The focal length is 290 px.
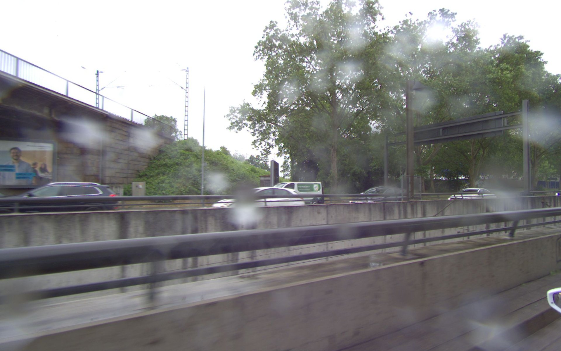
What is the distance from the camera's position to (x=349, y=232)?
12820 mm

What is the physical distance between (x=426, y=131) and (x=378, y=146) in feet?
28.8

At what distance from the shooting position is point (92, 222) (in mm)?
7987

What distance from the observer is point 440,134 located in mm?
27682

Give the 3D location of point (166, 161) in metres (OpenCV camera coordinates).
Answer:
(-10.27, -1.32, 25.35)

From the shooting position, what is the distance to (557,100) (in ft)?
110

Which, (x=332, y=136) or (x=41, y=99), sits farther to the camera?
(x=332, y=136)

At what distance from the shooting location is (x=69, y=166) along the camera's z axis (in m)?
18.3

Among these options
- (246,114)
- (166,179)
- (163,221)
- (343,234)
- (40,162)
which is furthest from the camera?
(246,114)

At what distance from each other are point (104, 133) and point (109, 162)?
198 centimetres

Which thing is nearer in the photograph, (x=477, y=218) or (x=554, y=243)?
(x=554, y=243)

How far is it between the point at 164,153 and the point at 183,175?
4.55 metres

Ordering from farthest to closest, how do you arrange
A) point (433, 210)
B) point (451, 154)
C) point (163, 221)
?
point (451, 154)
point (433, 210)
point (163, 221)

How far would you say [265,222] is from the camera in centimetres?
1070

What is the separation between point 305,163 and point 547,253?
6678 cm

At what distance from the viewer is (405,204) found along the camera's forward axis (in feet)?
48.7

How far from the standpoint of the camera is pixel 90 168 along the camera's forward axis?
19.1 m

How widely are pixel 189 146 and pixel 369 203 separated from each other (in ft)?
70.7

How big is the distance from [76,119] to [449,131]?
99.6 feet

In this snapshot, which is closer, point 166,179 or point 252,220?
point 252,220

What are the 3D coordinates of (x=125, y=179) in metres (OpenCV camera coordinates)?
(-12.10, 0.14, 22.13)

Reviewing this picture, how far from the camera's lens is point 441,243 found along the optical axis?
16380 millimetres

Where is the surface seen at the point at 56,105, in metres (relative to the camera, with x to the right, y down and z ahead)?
(-13.44, -4.10, 17.10)
